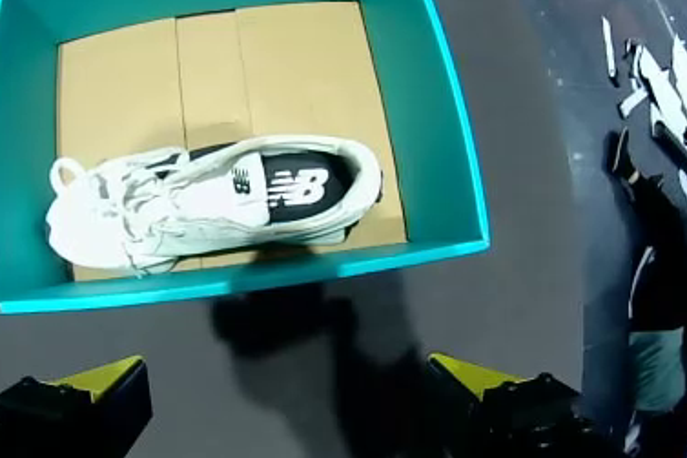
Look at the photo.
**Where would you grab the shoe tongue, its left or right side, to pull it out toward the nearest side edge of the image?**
left

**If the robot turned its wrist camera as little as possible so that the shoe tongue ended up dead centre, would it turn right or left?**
left

